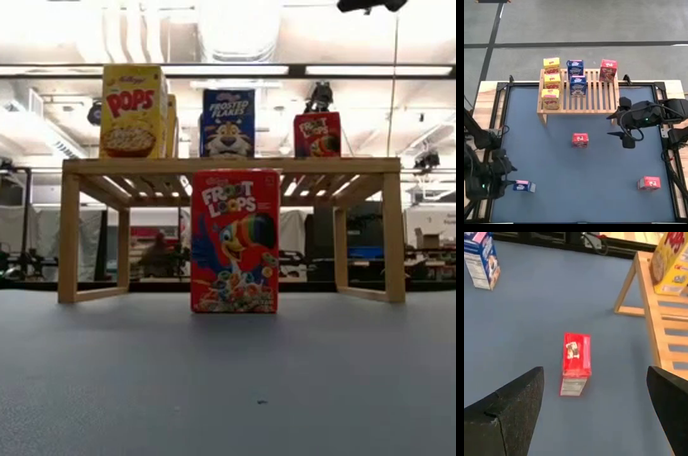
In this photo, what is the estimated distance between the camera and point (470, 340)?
42.4 centimetres

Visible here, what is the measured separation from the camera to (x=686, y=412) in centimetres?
7.3

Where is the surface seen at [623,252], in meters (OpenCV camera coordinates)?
(0.151, -0.288, 0.629)

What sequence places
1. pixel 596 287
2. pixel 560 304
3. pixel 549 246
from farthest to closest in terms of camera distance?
pixel 549 246
pixel 596 287
pixel 560 304

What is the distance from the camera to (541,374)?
3.92 inches

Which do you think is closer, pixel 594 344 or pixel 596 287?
pixel 594 344

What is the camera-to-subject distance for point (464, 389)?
37.5 cm

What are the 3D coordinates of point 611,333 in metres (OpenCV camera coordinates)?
(0.086, -0.026, 0.483)

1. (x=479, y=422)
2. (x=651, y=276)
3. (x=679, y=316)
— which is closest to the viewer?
(x=479, y=422)

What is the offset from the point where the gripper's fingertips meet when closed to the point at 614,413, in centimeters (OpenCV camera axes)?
(6.1, 11.7, 28.2)

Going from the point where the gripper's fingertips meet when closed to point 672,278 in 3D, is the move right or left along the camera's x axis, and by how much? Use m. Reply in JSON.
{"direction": "right", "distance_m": 0.130}

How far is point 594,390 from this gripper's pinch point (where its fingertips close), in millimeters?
310

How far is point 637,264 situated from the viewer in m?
0.374

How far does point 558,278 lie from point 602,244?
0.199 meters

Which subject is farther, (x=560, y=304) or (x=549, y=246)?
(x=549, y=246)

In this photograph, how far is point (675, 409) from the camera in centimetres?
8.0

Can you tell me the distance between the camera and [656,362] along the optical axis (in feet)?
0.891

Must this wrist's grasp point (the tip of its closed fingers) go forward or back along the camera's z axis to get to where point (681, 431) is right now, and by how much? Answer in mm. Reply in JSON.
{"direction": "back", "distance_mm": 32}

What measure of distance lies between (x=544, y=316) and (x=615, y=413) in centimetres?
26.7

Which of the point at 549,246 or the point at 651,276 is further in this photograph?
the point at 549,246

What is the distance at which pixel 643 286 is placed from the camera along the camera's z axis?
33.5 cm

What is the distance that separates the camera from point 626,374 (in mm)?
435

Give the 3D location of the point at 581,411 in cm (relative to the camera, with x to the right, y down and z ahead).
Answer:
(1.0, 12.8, 38.5)

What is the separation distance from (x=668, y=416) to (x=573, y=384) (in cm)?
25.3

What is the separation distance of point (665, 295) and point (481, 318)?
0.381m

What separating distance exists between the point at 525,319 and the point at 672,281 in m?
0.314

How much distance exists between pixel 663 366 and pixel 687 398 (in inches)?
8.00
